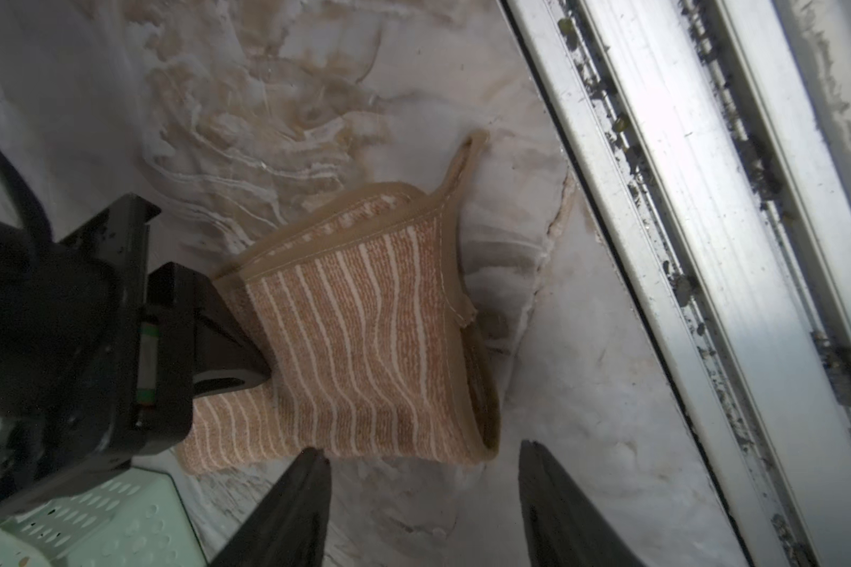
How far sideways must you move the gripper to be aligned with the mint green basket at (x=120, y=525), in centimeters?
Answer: About 22.9 cm to the left.
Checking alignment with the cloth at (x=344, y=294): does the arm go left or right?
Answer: From what I can see, left.
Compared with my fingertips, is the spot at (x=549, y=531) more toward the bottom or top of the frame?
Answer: The spot at (x=549, y=531) is nearer the bottom of the frame than the fingertips.
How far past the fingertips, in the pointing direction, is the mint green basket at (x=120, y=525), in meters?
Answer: 0.090 m forward.
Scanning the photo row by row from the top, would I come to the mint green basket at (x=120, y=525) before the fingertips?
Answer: No.
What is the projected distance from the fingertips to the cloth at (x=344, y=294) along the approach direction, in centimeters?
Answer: Something like 7.8 cm.
